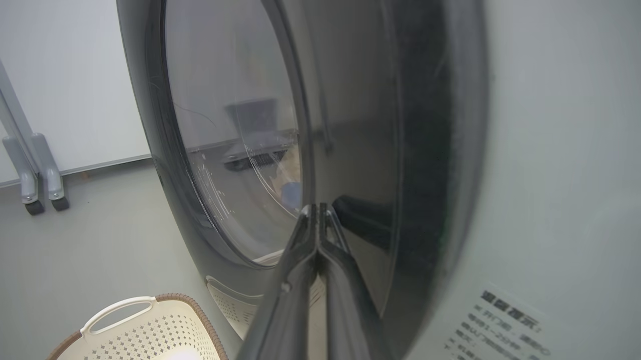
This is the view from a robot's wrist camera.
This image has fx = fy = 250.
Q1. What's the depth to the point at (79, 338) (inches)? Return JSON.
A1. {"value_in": 14.1}

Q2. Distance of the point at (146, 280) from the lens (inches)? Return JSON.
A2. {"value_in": 24.6}

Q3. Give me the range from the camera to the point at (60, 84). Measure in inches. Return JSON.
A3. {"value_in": 33.5}

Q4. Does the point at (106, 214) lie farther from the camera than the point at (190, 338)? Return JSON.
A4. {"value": true}

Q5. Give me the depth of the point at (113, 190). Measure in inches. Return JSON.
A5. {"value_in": 37.8}

